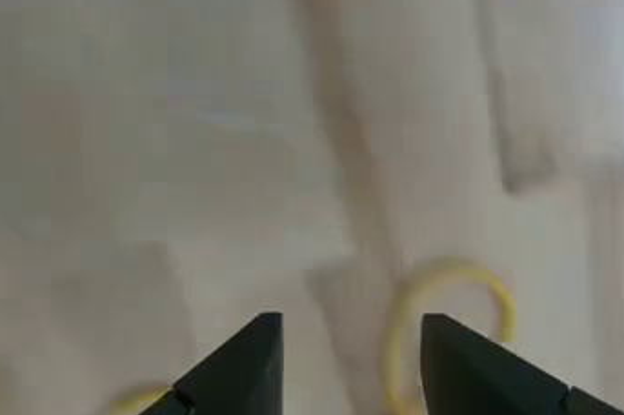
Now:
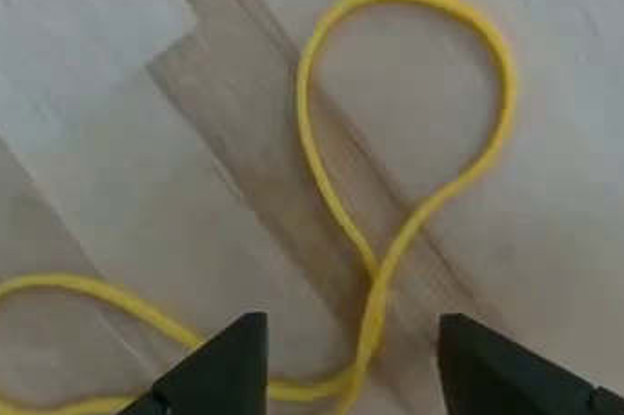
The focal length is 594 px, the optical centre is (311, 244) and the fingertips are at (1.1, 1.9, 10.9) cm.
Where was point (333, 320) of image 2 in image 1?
out of view
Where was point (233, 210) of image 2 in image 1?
[330, 375]
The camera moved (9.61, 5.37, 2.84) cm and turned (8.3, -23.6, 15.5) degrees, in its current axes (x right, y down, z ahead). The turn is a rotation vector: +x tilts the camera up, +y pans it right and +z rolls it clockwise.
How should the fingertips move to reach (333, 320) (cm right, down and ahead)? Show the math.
Same point in image 1: out of view, so can't triangulate
Estimated depth ≈ 11.4 cm
Right of the camera = (x - centre x) · depth / focal length = (333 - 311) · 11.4 / 594 = 0.4 cm
Down from the camera = (y - centre y) · depth / focal length = (320 - 244) · 11.4 / 594 = 1.5 cm
From the fingertips = (right, down, depth) - fingertips = (0.4, 1.5, 11.4) - (1.1, 1.9, 10.9) = (-0.7, -0.4, 0.5) cm
Between the fingers? maybe
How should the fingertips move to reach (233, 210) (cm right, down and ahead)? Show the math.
Same point in image 1: (330, 375)
Lens distortion: small
Without the rotation = (330, 375) rotated by (-8.3, 23.6, -15.5) degrees = (654, 443)
Parallax in x = 654 - 233 = 421 px
Pixels from centre = 654 - 311 = 343 px
Depth = (focal length · move right - pixels from centre · move ahead) / parallax = (594 · 9.61 - 343 · 2.84) / 421 = (5708.34 - 974.12) / 421 = 4734.22 / 421 = 11.2 cm
Right of the camera = (x - centre x) · depth / focal length = (233 - 311) · 11.2 / 594 = -1.5 cm
Down from the camera = (y - centre y) · depth / focal length = (210 - 244) · 11.2 / 594 = -0.6 cm
From the fingertips = (right, down, depth) - fingertips = (-1.5, -0.6, 11.2) - (1.1, 1.9, 10.9) = (-2.6, -2.5, 0.3) cm
Between the fingers? no
